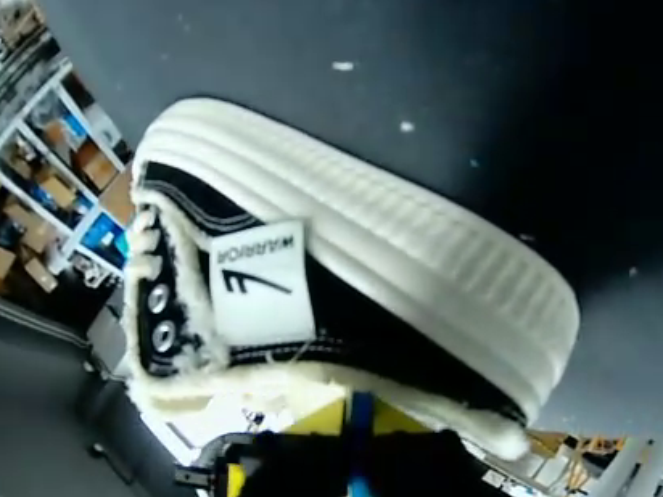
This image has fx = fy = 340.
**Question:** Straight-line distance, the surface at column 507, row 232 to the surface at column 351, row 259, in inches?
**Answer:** Around 1.8 in.

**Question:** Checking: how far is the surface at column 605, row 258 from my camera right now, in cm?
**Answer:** Around 6.3 cm.

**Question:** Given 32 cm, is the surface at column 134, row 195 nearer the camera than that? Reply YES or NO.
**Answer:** YES

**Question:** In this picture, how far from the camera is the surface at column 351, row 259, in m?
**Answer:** 0.092 m, roughly.

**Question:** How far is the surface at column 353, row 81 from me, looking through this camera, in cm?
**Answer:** About 8.0 cm.

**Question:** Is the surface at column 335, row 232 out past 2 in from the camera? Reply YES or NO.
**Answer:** YES

